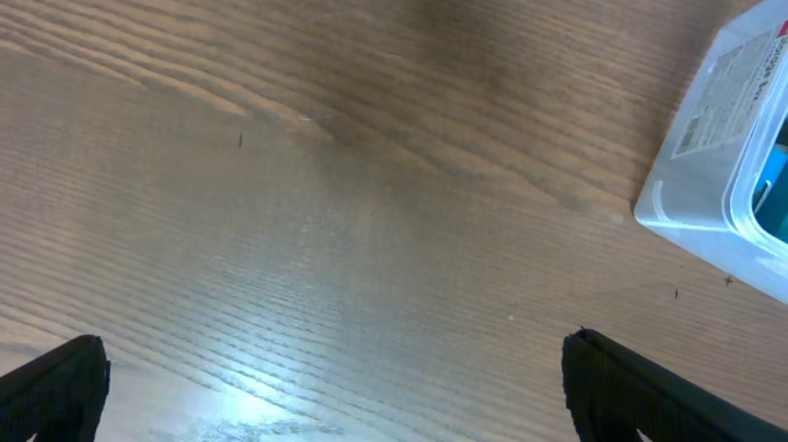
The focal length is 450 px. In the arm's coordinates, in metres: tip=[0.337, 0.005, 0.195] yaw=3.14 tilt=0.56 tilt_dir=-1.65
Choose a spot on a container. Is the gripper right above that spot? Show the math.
Container: pixel (712, 201)
Where the gripper would land: (333, 278)
Gap right in the picture ≈ 0.200 m
Gap up in the picture ≈ 0.047 m
Picture right, in the arm's axes = (cos(yaw), sin(yaw)) = (cos(3.14), sin(3.14)) = (-1.000, 0.002)
Picture up, in the arm's axes = (-sin(yaw), cos(yaw)) = (-0.002, -1.000)
Move = gap right × picture right + gap up × picture up = 0.200 × (-1.000, 0.002) + 0.047 × (-0.002, -1.000) = (-0.200, -0.047) m
Target = tip + move = (0.337, 0.005) + (-0.200, -0.047) = (0.137, -0.042) m
Distance to move = √((-0.200)² + (-0.047)²) = 0.205 m
Lined up (within 0.02 m)? 0.205 ≥ 0.02, so no
